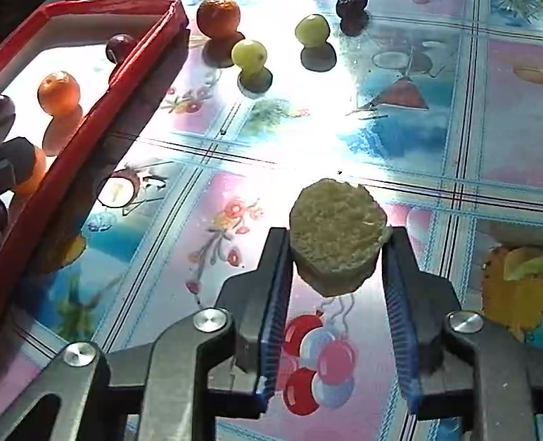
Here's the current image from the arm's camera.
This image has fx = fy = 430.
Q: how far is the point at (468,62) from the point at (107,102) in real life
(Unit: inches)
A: 9.7
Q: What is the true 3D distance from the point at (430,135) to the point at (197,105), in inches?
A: 6.2
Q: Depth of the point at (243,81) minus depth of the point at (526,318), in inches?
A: 4.9
